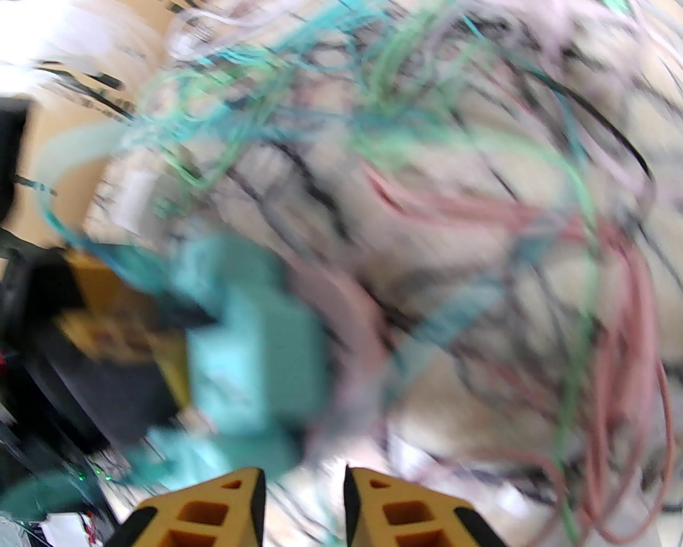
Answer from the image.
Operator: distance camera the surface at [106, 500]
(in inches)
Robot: about 11.0 in
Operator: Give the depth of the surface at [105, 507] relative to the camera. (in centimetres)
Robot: about 27.6 cm
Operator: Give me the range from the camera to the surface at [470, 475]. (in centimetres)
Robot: about 11.7 cm
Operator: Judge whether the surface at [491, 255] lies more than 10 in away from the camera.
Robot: no
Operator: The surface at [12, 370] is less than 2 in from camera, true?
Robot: no
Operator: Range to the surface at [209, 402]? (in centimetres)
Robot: about 10.3 cm
